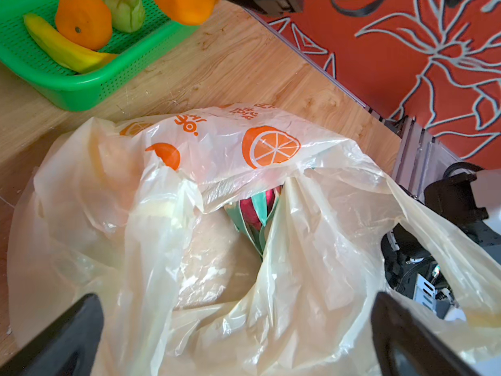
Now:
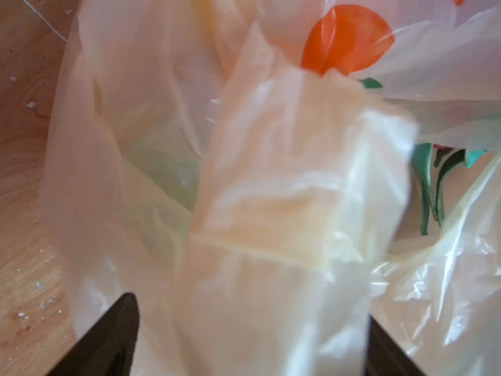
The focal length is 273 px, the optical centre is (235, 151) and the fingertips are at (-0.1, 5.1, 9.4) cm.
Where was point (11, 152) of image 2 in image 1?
out of view
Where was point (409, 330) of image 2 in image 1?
[259, 337]
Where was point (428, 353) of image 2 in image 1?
[270, 346]
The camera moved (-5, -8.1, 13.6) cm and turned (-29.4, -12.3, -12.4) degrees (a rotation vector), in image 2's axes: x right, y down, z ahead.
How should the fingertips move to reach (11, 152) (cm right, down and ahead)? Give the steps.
Same point in image 1: out of view, so can't triangulate
Depth ≈ 18.1 cm
Right of the camera = (x − centre x) × depth ÷ focal length = (11 − 235) × 18.1 ÷ 273 = -14.9 cm
Down from the camera = (y − centre y) × depth ÷ focal length = (152 − 151) × 18.1 ÷ 273 = 0.1 cm
Offset = (right, down, depth) − fingertips = (-14.9, 0.1, 18.1) − (-0.1, 5.1, 9.4) = (-14.8, -5.0, 8.7) cm
Between the fingers? no
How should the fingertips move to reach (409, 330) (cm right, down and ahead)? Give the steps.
Same point in image 1: (259, 337)
Lens distortion: small
Without the rotation = (259, 337) rotated by (29.4, 12.3, 12.4) degrees = (290, 184)
Parallax in y = 184 − 330 = -146 px
Pixels from centre = 184 − 151 = 33 px
Depth = (focal length × move down − pixels from centre × move ahead) ÷ parallax = (273 × (-8.1) − 33 × 13.6) ÷ (-146) = (-2211.3 − 448.8) ÷ (-146) = -2660.1 ÷ (-146) = 18.2 cm
Right of the camera ≈ 11.6 cm
Down from the camera ≈ 11.2 cm
Offset = (right, down, depth) − fingertips = (11.6, 11.2, 18.2) − (-0.1, 5.1, 9.4) = (11.7, 6.1, 8.8) cm
Between the fingers? no
